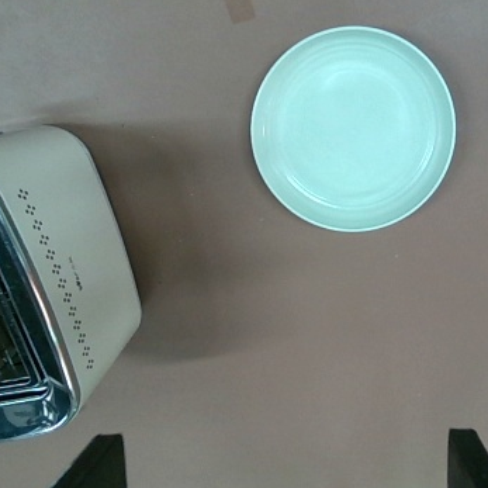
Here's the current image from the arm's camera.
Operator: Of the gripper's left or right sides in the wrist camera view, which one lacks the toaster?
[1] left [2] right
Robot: [2]
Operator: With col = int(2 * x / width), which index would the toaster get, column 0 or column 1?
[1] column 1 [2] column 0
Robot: [2]
